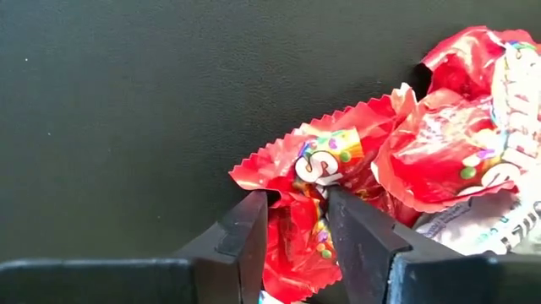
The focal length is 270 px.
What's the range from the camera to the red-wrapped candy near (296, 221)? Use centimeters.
I'd say 9.8 cm.

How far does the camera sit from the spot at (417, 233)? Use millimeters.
Around 68 mm.

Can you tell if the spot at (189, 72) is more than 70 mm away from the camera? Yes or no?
Yes.

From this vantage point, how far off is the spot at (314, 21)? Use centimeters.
Close to 9.6 cm.

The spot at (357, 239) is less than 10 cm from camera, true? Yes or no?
Yes.

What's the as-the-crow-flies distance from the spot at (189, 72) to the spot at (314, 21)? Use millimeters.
Around 47 mm, point to point.

